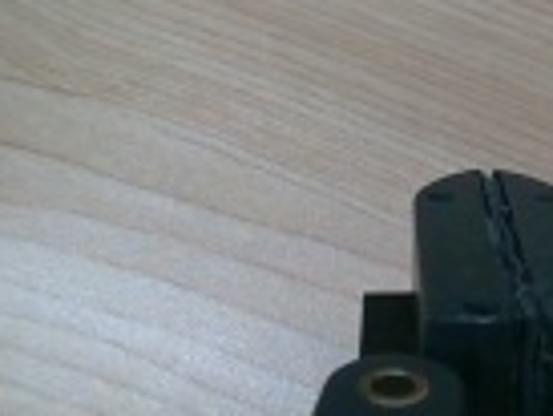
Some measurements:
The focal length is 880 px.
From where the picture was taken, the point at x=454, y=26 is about 16.9cm away.
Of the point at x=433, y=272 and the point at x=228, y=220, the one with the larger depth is the point at x=228, y=220.
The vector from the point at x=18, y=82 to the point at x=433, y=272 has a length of 11.4cm.
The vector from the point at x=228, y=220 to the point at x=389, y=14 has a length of 5.3cm.
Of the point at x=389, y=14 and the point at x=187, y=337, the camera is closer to the point at x=187, y=337.
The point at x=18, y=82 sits 17.5cm from the camera.
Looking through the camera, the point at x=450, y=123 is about 16.0cm away.
